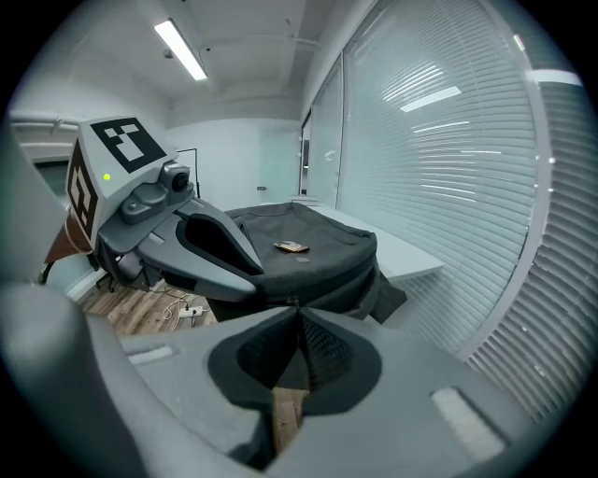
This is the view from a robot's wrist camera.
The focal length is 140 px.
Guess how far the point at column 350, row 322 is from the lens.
around 74mm

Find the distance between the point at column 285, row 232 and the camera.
around 365mm

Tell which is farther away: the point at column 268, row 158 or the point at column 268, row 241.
the point at column 268, row 158

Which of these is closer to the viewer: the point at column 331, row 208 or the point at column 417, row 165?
the point at column 417, row 165

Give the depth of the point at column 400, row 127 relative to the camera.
around 445mm

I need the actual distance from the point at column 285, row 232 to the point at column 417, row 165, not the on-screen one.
around 552mm

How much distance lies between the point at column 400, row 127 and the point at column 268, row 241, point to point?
around 720mm

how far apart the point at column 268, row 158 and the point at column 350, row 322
around 3224mm

